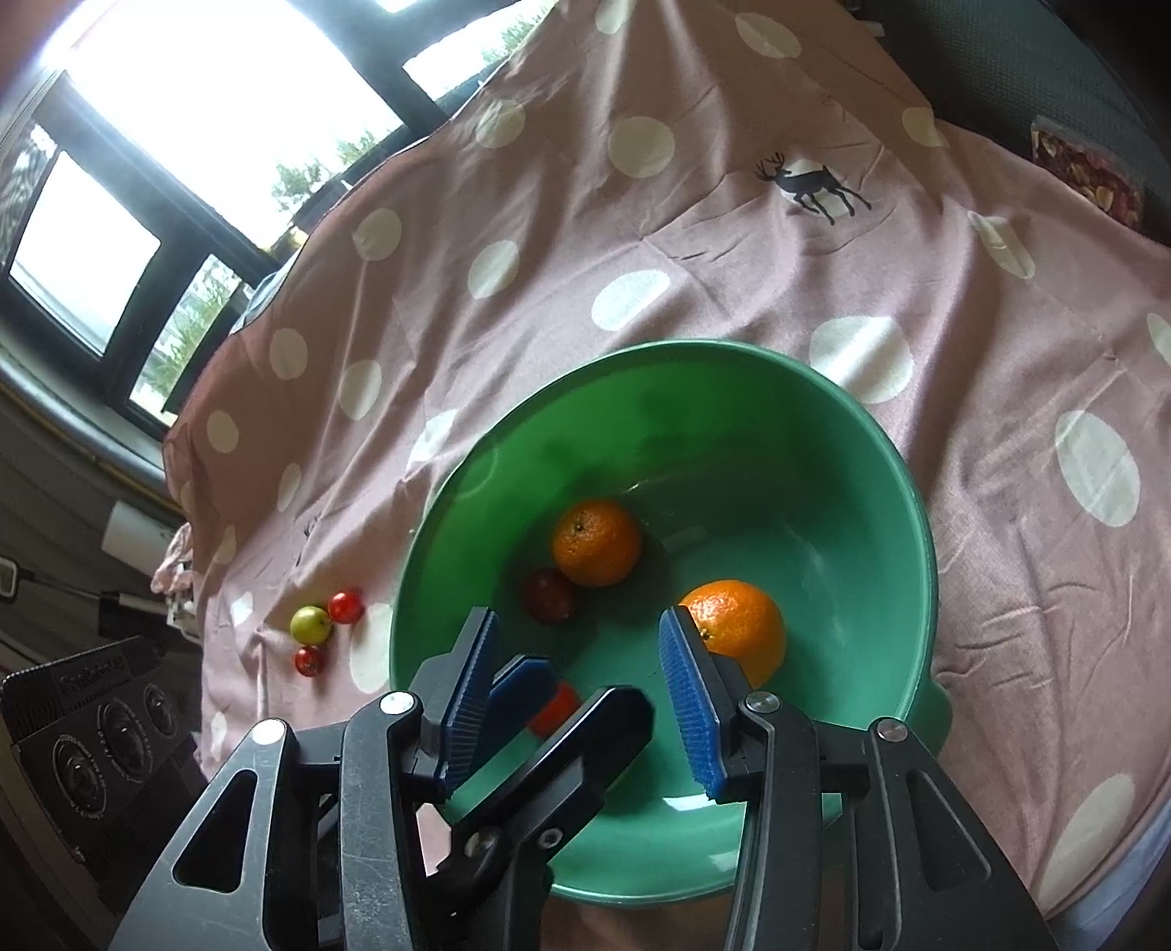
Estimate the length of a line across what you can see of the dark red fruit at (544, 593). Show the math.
True size: about 3.0 cm
Edge pixels: (527, 576), (569, 618)
Size in pixels = sqrt((569 - 527)^2 + (618 - 576)^2) = 59 px
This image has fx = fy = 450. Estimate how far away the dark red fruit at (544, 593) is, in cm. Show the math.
Depth = focal length * true size / size in pixels = 450 * 3.0 / 59 = 22.9 cm
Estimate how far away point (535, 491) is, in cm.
23.2
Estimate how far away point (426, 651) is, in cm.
18.5
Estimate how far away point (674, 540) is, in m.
0.214
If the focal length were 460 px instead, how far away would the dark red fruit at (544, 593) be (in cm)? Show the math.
Depth = focal length * true size / size in pixels = 460 * 3.0 / 59 = 23.4 cm
